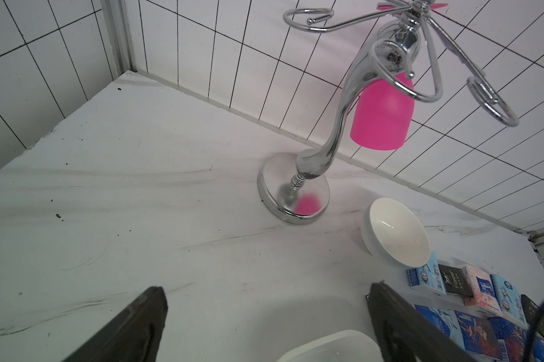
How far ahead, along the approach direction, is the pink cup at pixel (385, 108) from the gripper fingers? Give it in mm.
235 millimeters
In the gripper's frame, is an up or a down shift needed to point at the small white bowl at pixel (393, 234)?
down
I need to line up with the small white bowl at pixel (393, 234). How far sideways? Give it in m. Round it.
0.26 meters to the right
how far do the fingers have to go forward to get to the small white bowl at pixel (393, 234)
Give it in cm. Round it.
25 centimeters
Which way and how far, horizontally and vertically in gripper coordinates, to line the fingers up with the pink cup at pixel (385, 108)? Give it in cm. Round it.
17 centimeters to the right, 3 centimeters up
